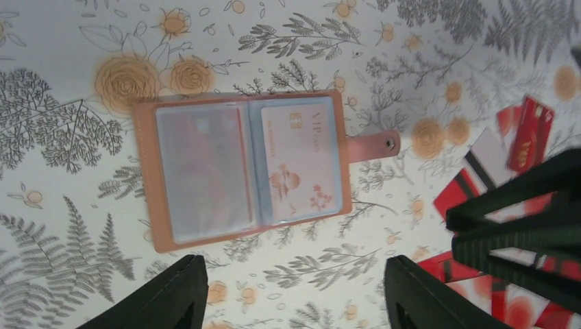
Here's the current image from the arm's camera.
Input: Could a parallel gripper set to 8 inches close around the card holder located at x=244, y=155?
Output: Yes.
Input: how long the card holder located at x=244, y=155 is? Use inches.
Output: 7.9 inches.
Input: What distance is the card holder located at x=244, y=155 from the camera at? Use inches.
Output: 8.5 inches.
